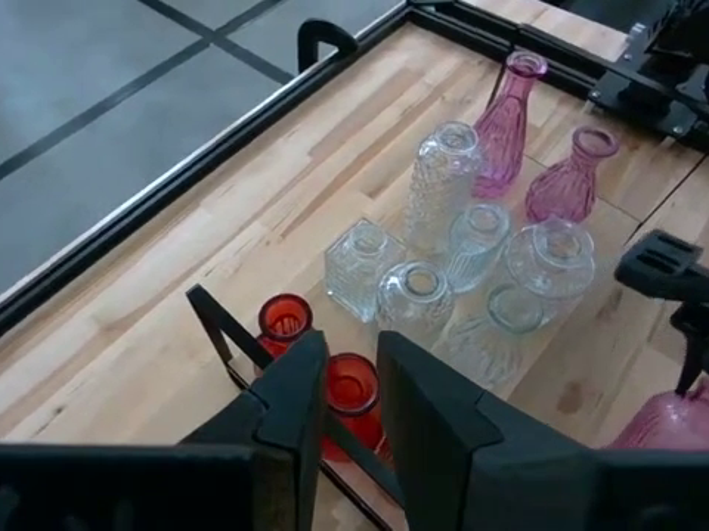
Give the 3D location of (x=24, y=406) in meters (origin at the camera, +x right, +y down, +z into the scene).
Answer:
(-0.316, 0.135, 0.428)

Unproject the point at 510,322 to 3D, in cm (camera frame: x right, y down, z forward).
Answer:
(10.5, 3.9, 33.3)

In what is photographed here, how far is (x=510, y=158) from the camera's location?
0.49 metres

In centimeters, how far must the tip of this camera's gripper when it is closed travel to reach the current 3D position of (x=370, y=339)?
33.1

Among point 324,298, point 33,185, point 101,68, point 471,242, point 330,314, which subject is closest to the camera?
point 471,242

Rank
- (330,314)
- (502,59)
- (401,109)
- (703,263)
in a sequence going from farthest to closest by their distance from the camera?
(502,59)
(401,109)
(703,263)
(330,314)

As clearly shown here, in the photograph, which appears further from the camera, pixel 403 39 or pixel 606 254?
pixel 403 39

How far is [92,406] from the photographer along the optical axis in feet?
1.42

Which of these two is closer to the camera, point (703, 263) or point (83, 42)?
point (703, 263)

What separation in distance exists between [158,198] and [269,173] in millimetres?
139

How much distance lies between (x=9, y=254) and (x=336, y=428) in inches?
66.55

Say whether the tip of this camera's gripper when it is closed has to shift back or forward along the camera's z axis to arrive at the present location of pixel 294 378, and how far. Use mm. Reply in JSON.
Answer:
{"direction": "back", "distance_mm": 32}

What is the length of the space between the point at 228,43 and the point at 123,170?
2.769 ft

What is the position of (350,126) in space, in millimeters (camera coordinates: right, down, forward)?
(-6, -189, 650)

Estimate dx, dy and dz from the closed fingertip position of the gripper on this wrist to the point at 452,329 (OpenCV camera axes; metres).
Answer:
(0.081, 0.034, 0.299)

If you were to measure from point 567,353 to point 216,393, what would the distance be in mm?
347

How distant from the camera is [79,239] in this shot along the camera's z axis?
517mm

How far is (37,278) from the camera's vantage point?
0.48 metres

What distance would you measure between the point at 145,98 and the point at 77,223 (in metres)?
0.67

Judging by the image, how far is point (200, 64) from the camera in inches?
81.65

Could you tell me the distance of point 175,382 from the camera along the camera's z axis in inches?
17.69

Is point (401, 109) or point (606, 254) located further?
point (401, 109)

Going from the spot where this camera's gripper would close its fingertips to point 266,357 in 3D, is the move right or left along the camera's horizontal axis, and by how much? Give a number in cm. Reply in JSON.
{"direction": "left", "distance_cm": 5.4}

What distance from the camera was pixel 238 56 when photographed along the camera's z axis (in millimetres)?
2111

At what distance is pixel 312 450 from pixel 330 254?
1.102 ft

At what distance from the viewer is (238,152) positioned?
24.21 inches

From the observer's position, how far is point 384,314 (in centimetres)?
37.9
